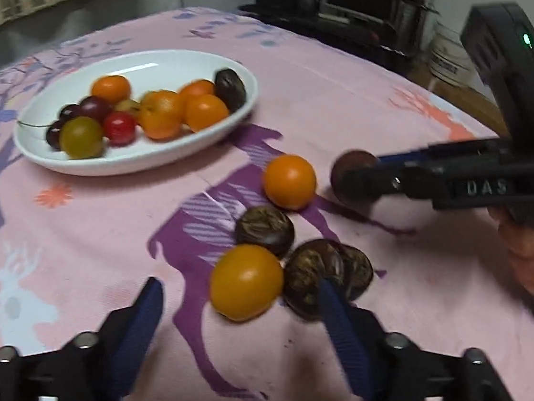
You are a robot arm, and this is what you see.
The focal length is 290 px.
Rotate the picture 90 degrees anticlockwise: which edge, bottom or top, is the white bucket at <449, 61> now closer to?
Top
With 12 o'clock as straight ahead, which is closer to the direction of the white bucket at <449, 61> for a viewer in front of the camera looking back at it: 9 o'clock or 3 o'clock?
9 o'clock
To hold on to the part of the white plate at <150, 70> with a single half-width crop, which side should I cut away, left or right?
Right
